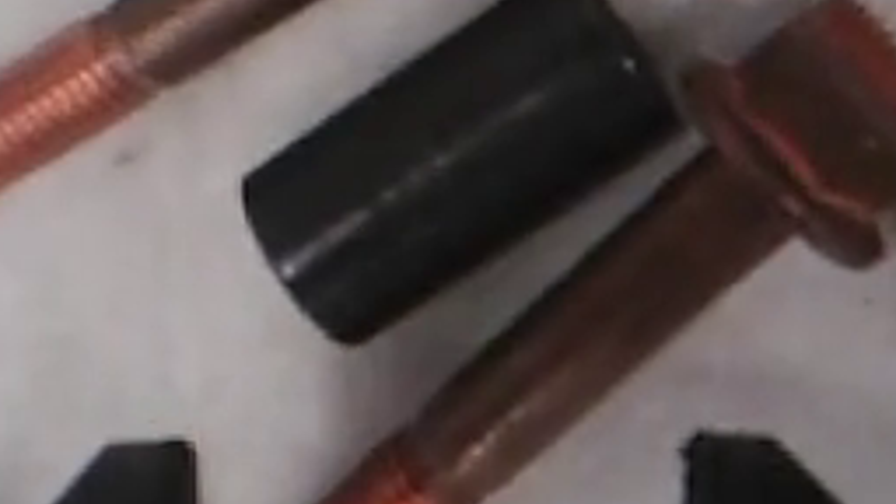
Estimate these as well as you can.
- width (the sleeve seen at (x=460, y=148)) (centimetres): 1.7
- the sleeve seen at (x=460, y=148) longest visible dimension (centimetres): 3.6
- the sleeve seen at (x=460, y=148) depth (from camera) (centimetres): 14.3
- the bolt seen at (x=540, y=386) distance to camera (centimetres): 14.3
